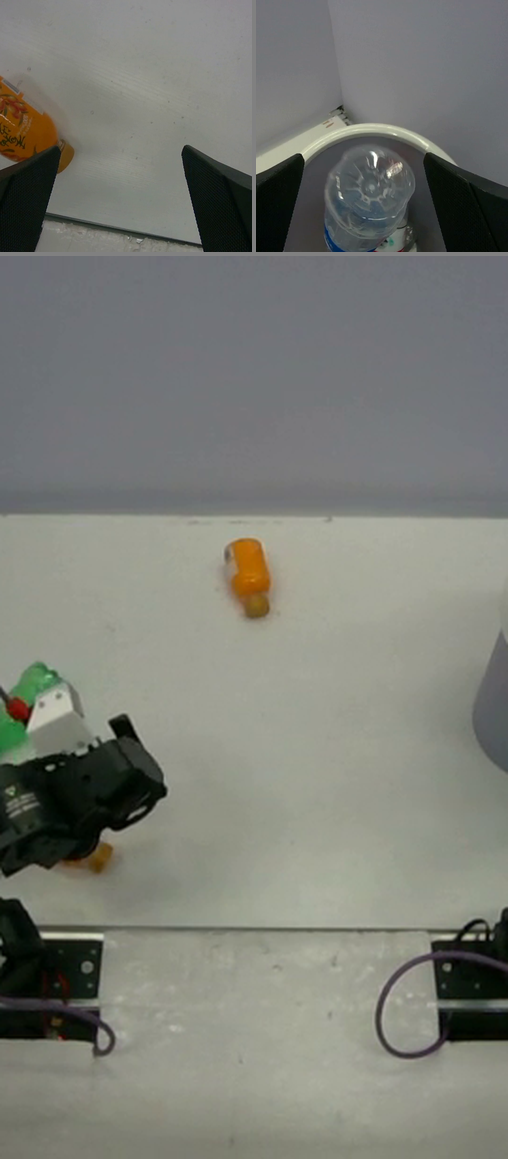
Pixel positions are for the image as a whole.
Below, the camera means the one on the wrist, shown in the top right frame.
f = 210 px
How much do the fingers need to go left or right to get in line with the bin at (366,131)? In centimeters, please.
Right by 0.3 cm
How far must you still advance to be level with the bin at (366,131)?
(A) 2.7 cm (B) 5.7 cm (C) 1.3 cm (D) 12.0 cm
(D) 12.0 cm
